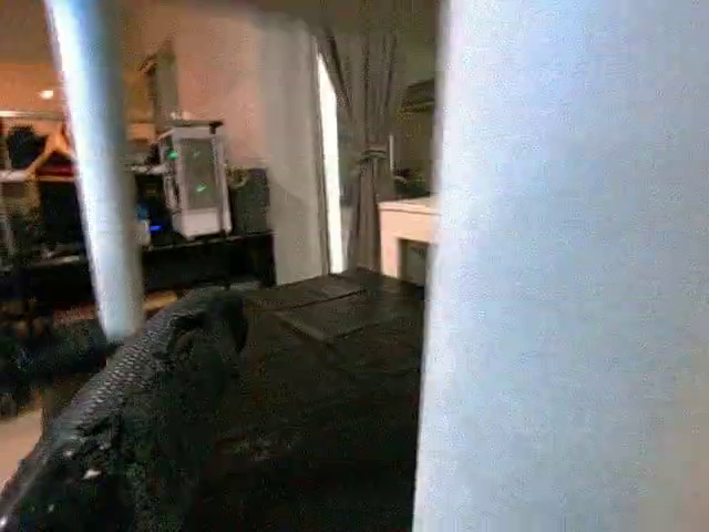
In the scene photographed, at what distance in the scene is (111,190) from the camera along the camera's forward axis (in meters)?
0.341

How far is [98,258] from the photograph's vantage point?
0.350 m

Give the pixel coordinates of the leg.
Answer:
(565, 277)
